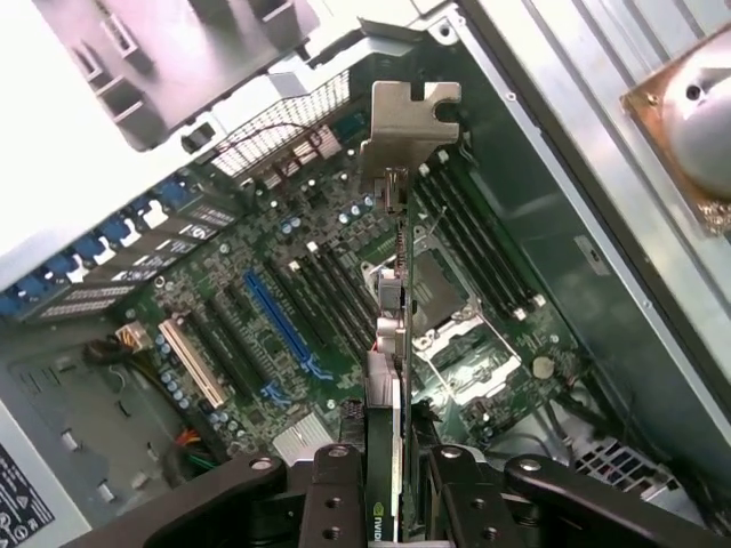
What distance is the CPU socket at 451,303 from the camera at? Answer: 0.392 m
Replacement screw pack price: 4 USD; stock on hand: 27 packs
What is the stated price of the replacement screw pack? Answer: The replacement screw pack is priced at 4 USD.
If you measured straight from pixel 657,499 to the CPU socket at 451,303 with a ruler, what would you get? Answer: 0.206 m
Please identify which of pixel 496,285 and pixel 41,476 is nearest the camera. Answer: pixel 41,476
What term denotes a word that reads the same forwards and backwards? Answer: Such a word is called a palindrome.
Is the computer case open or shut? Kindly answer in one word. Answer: Open
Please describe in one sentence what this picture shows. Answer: A black gripper holds a circuit card with a metal bracket above the green motherboard of an opened computer case.
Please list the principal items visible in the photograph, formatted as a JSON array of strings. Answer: ["gripper", "graphics card", "metal bracket", "motherboard", "expansion slots", "memory slots", "CPU socket", "computer case", "cables"]
